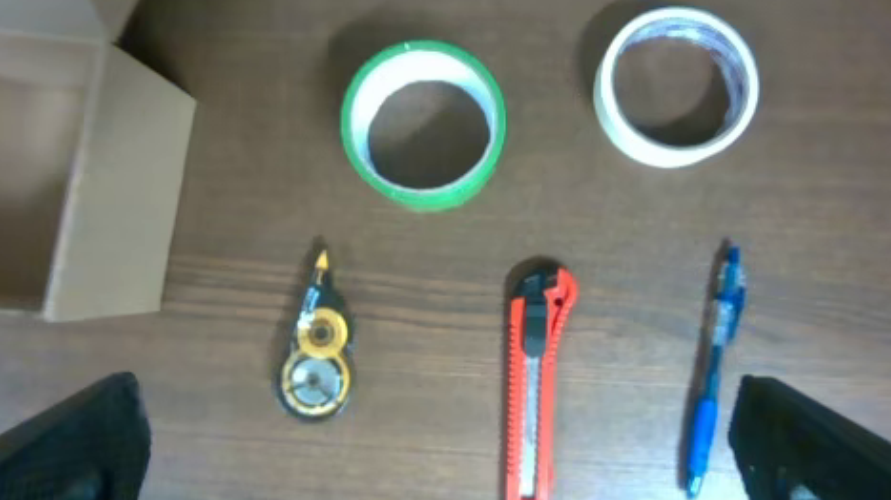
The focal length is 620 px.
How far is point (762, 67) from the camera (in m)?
0.382
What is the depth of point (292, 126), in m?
0.389
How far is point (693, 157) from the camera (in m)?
0.356
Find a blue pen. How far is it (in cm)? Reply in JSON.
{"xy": [731, 283], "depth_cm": 35.8}
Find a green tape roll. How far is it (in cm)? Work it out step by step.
Location: (418, 60)
Opposite edges: (350, 86), (496, 160)
Size in pixels = sqrt((496 - 350)^2 + (160 - 86)^2) = 164 px
True size ≈ 8.9 cm
Distance from the camera = focal length * true size / size in pixels = 620 * 8.9 / 164 = 33.6 cm
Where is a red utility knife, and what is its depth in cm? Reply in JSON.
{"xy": [546, 296], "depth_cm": 35.8}
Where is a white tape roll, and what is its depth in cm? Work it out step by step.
Location: (689, 25)
Opposite edges: (596, 87), (758, 87)
Size in pixels = 758 - 596 = 162 px
True size ≈ 9.3 cm
Distance from the camera = focal length * true size / size in pixels = 620 * 9.3 / 162 = 35.6 cm
